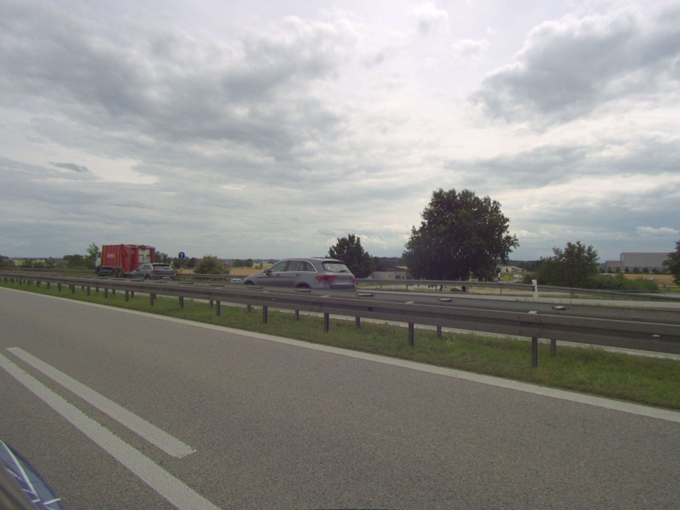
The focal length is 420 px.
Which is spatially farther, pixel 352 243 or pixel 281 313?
pixel 352 243

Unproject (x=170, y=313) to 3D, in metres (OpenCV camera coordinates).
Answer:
(-4.61, 1.54, 11.73)

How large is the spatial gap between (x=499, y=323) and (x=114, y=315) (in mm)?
10536

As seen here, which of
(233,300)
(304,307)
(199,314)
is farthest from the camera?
(199,314)

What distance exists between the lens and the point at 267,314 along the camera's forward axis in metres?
11.7

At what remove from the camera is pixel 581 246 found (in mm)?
62224

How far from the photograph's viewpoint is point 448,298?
26.5 ft

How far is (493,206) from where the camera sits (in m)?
40.6

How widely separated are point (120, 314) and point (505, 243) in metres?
35.8

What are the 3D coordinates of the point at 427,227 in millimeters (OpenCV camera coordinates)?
(8671, -2639, 41574)

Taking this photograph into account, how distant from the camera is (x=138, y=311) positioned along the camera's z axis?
12392mm

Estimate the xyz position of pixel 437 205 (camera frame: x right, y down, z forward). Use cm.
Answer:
(953, -471, 4079)

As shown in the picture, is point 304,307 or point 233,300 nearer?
point 304,307

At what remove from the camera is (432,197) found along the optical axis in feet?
135

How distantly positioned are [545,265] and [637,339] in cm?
6770

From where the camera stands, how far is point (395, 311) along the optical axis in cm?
677

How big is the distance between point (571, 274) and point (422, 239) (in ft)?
119

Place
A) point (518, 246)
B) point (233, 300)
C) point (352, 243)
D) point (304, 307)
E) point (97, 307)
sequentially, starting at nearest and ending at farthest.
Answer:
point (304, 307) → point (233, 300) → point (97, 307) → point (518, 246) → point (352, 243)

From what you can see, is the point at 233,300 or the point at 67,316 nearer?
the point at 233,300

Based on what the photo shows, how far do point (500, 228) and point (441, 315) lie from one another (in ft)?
115

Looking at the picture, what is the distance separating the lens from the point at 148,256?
1662 inches

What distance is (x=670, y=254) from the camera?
41.0 metres

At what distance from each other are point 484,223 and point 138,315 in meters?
34.0
